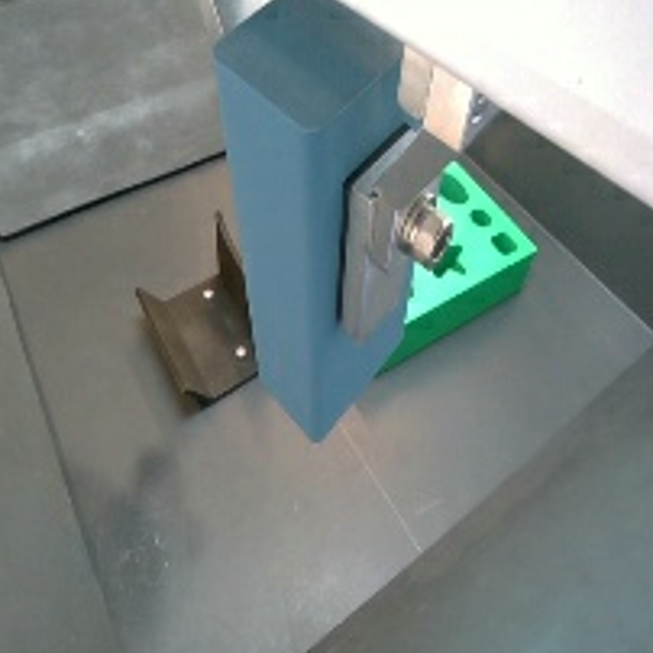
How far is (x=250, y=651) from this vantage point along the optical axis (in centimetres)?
39.0

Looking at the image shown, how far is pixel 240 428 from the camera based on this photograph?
49.5 centimetres

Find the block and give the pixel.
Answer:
(299, 244)

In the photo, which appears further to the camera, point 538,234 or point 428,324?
point 538,234

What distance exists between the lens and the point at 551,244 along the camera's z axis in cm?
69.4

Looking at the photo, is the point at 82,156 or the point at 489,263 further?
the point at 82,156

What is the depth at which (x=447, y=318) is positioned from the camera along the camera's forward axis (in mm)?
568

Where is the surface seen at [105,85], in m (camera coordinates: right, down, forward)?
(-0.290, -0.237, 0.649)

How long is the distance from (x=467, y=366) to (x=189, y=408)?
0.303 m

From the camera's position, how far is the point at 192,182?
68.6 cm

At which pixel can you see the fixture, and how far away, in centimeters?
[198, 328], 54.7 centimeters

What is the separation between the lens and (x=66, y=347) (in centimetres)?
52.2

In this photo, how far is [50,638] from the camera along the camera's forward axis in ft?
1.097

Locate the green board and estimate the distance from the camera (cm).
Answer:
[476,295], 58.1 cm

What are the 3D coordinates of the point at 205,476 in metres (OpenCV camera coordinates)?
(-0.114, 0.106, 0.464)

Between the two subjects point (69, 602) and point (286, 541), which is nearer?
point (69, 602)

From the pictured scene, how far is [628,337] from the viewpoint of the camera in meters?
0.616

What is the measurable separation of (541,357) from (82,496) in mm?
497

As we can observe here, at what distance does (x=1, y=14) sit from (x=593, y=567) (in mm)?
747

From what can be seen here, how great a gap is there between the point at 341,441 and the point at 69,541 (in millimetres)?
253
